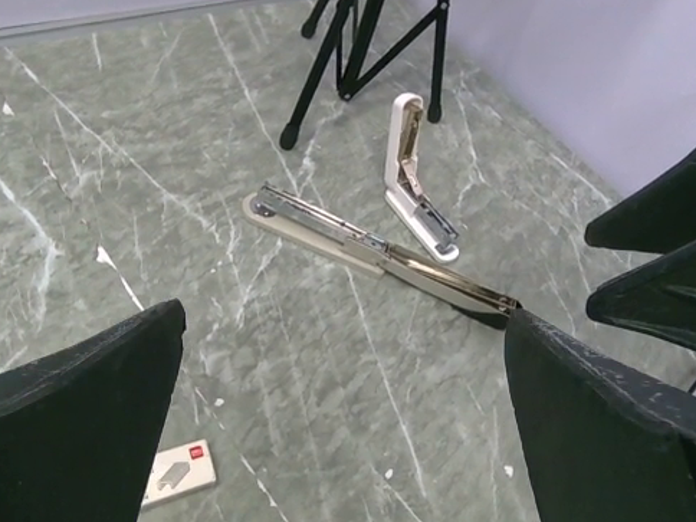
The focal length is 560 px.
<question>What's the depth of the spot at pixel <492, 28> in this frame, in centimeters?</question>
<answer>Roughly 83.2 centimeters.</answer>
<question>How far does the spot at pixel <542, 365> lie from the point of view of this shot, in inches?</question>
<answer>Close to 4.6 inches.</answer>
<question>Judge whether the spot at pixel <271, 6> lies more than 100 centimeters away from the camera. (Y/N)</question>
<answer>N</answer>
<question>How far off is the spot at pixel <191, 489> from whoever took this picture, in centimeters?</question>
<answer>I'd estimate 38.7 centimeters.</answer>
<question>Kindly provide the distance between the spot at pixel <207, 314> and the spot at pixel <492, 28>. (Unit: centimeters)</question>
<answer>approx 62.8 centimeters</answer>
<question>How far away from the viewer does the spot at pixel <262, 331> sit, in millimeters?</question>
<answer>The spot at pixel <262, 331> sits about 481 millimeters away.</answer>
